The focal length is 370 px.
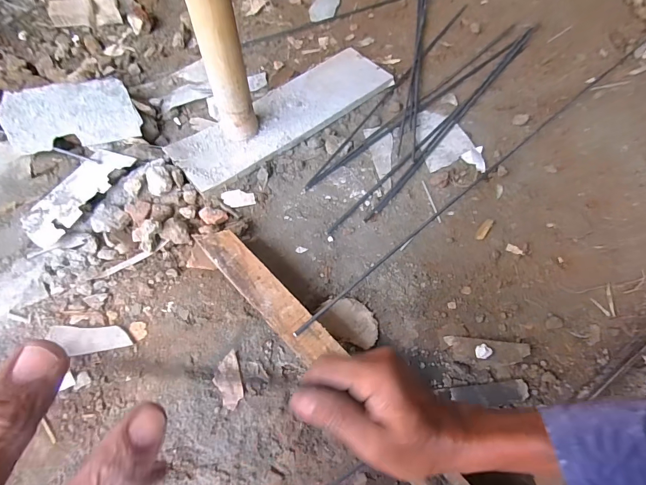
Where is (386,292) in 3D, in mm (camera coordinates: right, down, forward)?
(116, 92, 657)

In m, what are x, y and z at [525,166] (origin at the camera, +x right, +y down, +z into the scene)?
(0.440, -0.163, 0.800)

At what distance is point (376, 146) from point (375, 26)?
411 mm

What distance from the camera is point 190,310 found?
2.017 feet

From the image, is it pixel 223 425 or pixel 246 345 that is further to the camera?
pixel 246 345

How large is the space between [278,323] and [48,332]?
1.210 feet

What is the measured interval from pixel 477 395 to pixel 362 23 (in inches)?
37.65

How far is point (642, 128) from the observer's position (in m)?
0.862

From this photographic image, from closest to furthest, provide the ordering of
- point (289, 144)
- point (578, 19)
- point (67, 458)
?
1. point (67, 458)
2. point (289, 144)
3. point (578, 19)

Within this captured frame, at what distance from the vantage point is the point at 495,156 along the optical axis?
813 mm

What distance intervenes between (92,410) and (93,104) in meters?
0.603

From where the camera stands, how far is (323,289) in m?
0.657

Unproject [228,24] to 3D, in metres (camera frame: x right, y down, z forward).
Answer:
(-0.145, -0.333, 0.593)

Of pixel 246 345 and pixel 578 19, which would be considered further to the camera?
pixel 578 19

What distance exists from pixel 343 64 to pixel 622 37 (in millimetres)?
783

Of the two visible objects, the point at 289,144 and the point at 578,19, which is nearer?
the point at 289,144

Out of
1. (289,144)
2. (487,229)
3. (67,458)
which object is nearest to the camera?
(67,458)

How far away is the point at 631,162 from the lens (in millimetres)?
812

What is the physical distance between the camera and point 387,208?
0.749m

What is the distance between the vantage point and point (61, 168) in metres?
0.730

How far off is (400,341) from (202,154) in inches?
21.09

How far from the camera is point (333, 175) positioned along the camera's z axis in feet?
2.570

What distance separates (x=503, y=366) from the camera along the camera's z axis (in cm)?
59.6
